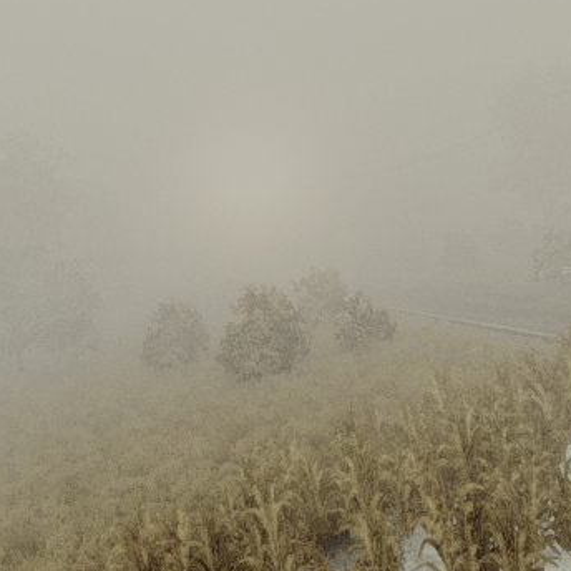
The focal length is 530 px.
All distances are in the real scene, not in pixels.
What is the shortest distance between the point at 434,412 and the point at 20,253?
30.3 m

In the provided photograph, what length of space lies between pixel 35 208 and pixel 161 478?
30295mm

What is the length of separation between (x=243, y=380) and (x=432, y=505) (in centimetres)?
1474

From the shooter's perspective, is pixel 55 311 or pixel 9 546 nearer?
pixel 9 546

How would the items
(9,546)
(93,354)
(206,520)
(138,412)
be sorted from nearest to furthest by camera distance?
1. (206,520)
2. (9,546)
3. (138,412)
4. (93,354)

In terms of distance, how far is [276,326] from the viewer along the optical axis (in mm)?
21887

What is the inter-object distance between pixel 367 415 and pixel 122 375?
19.1m

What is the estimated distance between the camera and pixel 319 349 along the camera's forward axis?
77.2 feet

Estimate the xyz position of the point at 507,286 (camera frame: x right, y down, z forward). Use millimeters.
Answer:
(12804, 53, 31077)

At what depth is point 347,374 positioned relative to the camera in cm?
1936

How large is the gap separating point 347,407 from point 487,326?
10197 mm

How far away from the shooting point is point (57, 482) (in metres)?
14.6

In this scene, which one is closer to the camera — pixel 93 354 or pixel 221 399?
pixel 221 399

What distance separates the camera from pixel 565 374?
11.6 metres

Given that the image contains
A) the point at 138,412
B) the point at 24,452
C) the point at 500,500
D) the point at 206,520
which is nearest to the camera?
the point at 206,520

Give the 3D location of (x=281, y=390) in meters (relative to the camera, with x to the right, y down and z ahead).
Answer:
(-0.18, 3.81, 19.33)

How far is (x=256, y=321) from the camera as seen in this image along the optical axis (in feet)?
73.7

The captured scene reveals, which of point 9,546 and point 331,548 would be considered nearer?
point 331,548

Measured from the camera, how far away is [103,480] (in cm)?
1345

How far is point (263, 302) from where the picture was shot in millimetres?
21674
